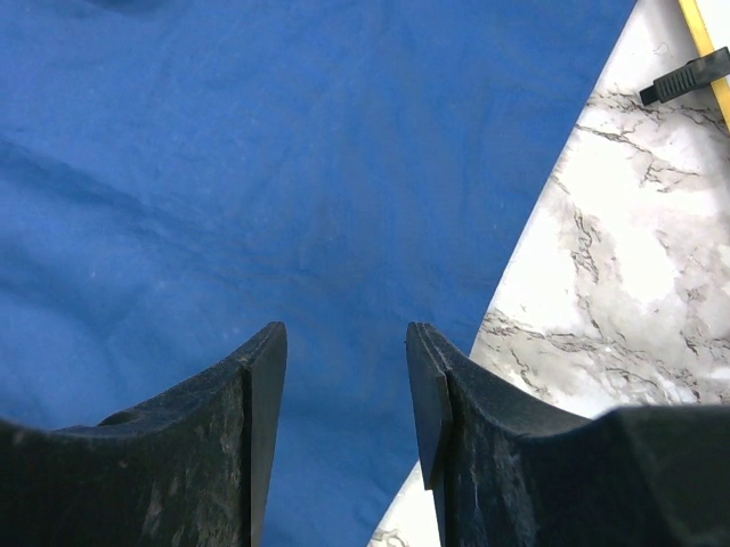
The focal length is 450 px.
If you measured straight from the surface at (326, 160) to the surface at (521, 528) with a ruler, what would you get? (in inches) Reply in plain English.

The real-world distance between the surface at (326, 160) and the surface at (521, 528) is approximately 9.0 inches.

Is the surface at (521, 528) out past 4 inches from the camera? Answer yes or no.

no

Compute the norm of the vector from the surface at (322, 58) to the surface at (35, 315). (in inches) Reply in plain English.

The estimated distance from the surface at (35, 315) to the surface at (322, 58) is 9.3 inches.

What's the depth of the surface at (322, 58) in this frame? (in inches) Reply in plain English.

The scene depth at the surface at (322, 58) is 10.2 inches.

